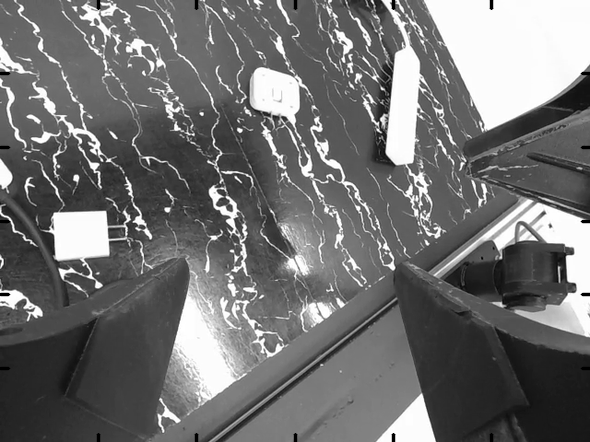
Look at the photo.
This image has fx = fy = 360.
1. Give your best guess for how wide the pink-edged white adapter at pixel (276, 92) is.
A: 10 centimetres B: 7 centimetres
B
